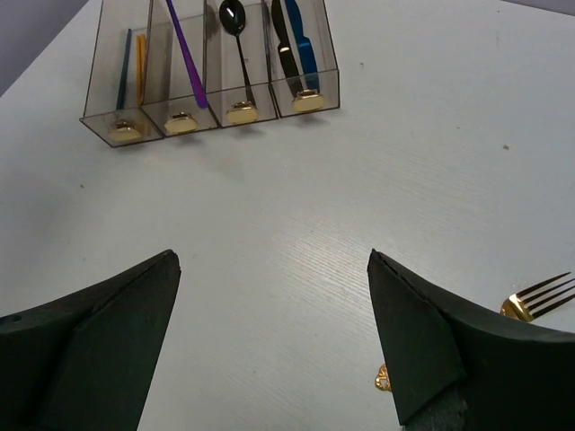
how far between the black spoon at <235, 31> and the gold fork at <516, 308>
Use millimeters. 504 millimeters.
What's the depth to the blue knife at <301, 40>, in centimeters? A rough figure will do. 49 centimeters.
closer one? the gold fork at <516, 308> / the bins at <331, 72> The gold fork.
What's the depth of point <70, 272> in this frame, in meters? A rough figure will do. 0.43 meters.
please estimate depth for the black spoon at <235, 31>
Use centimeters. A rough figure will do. 52 centimeters.
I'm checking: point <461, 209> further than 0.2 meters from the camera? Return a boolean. True
